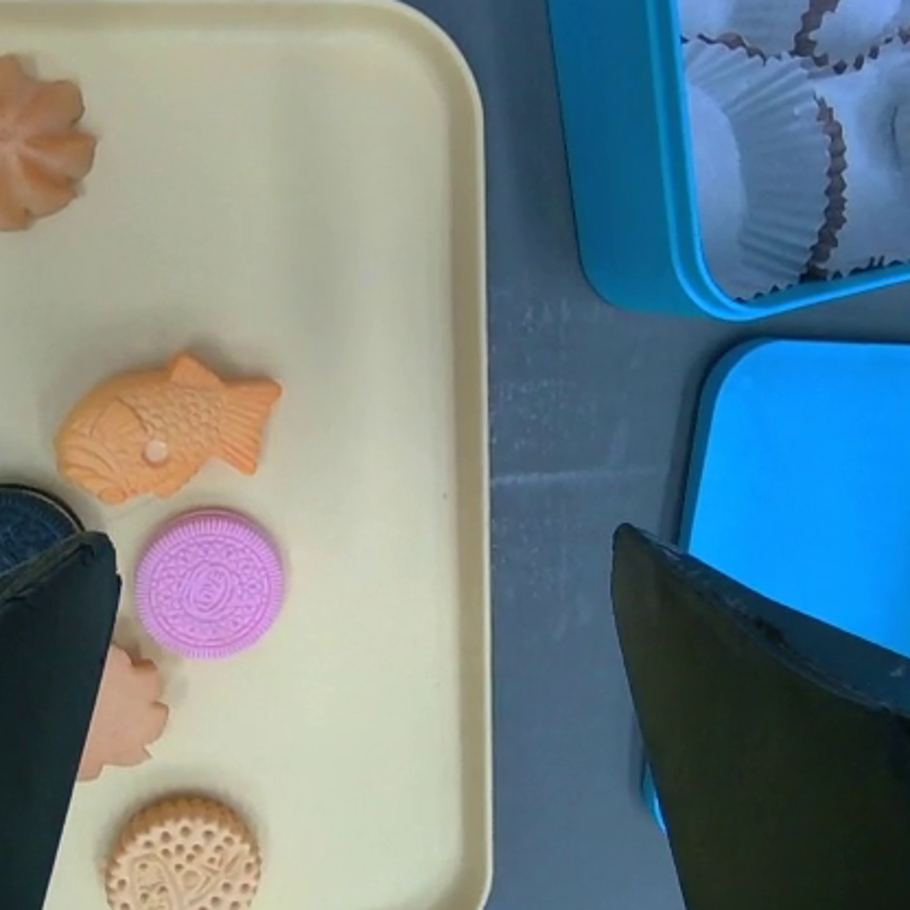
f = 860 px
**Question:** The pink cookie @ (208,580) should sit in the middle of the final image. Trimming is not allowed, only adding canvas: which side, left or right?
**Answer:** Left

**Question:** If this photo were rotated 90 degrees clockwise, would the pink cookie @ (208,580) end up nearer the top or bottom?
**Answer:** Top

